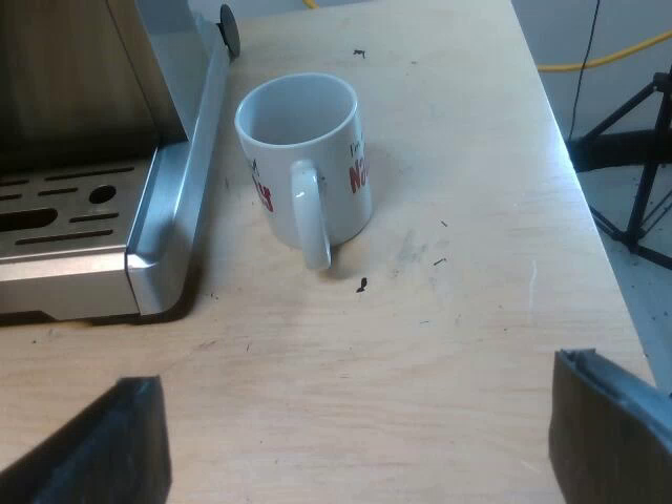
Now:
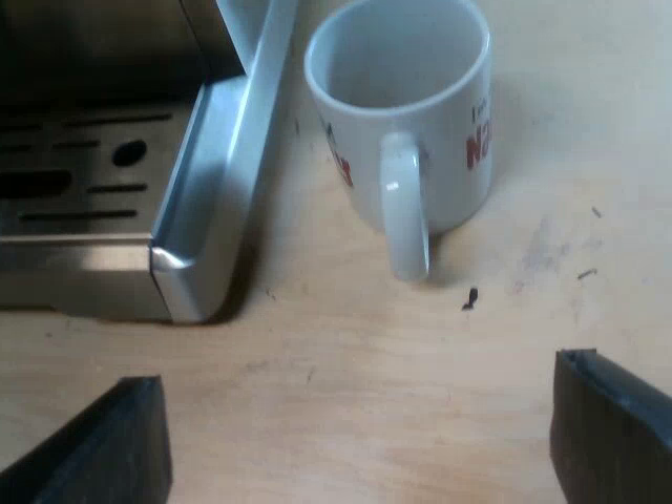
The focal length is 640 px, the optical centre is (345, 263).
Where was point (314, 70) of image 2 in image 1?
[241, 122]
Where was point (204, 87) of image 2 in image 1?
[157, 149]
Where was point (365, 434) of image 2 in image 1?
[291, 378]
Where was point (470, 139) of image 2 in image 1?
[352, 169]
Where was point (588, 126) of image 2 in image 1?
[437, 171]
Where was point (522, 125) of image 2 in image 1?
[392, 173]
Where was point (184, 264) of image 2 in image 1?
[151, 264]
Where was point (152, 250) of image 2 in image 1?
[127, 255]
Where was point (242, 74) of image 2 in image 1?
[185, 140]
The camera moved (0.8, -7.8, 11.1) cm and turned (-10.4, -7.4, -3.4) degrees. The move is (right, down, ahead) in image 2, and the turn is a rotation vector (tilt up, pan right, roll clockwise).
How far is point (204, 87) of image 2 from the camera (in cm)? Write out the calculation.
Same point in image 1: (157, 149)
Lens distortion: small
Corrected for the turn = (157, 149) rotated by (10.4, 7.4, 3.4) degrees = (248, 20)
Disparity in y = 20 - 87 = -67 px
Pixels from centre = 20 - 263 = -243 px
Depth = (focal length * move down - pixels from centre * move ahead) / disparity = (640 * (-7.8) - (-243) * 11.1) / (-67) = (-4992 - (-2697.3)) / (-67) = -2294.7 / (-67) = 34.2 cm
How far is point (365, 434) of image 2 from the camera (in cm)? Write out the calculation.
Same point in image 1: (291, 378)
Lens distortion: small
Corrected for the turn = (291, 378) rotated by (10.4, 7.4, 3.4) degrees = (371, 259)
Disparity in y = 259 - 434 = -175 px
Pixels from centre = 259 - 263 = -4 px
Depth = (focal length * move down - pixels from centre * move ahead) / disparity = (640 * (-7.8) - (-4) * 11.1) / (-175) = (-4992 - (-44.4)) / (-175) = -4947.6 / (-175) = 28.3 cm
